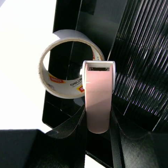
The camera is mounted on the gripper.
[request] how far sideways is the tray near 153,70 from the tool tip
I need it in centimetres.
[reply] 7.2 cm right
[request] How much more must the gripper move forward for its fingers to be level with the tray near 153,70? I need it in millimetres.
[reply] 51 mm
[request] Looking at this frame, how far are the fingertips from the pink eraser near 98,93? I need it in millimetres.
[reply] 39 mm
